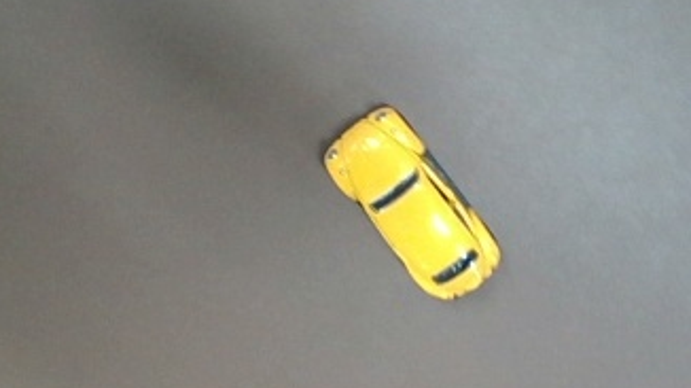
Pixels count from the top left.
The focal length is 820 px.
Q: Can I get the width of the yellow beetle car? A rough figure will do.
A: 0.04 meters.
Q: How far is the yellow beetle car from me, looking through this camera? A rough figure will do.
A: 0.38 meters.
Q: wondering how long the yellow beetle car is
A rough figure will do.
A: 0.10 meters.
